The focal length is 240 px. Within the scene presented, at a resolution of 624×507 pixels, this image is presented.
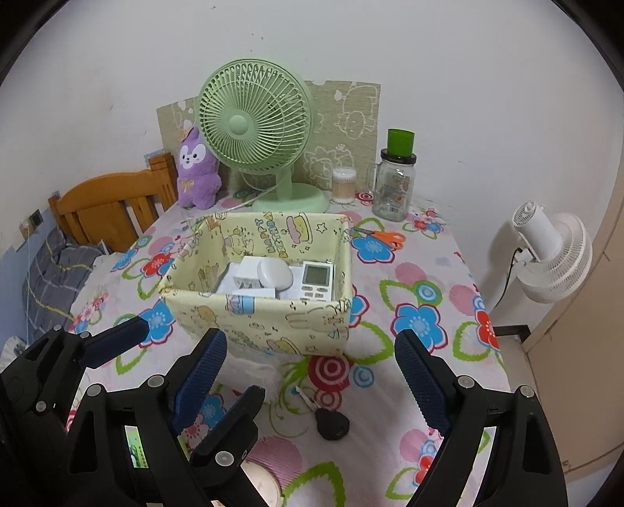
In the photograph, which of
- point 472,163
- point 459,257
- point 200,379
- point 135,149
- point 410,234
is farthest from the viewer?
point 135,149

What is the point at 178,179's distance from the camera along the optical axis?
0.522m

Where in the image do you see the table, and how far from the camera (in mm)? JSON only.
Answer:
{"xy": [425, 280], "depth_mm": 347}

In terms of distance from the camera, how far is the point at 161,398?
0.202 ft

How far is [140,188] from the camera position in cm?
60.5

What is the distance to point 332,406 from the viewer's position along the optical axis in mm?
218

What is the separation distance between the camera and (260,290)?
11.84 inches

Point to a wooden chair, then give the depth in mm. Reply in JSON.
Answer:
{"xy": [109, 202], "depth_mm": 648}

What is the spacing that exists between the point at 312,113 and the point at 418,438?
0.442 metres

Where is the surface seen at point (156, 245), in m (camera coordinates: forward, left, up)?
(0.448, 0.335, 0.048)

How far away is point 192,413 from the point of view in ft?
0.221

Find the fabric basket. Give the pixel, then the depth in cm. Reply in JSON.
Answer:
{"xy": [265, 316], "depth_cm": 21.2}

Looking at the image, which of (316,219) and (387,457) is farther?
(316,219)

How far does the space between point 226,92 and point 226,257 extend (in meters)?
0.265

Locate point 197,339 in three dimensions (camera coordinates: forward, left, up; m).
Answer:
(0.275, 0.145, -0.093)

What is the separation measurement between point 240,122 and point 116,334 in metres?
0.334

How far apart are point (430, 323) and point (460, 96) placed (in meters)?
0.533

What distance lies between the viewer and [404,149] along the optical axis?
382mm

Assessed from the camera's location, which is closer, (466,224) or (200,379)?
(200,379)

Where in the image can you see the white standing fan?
[554,253]

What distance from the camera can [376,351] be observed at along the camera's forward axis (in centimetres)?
26.3
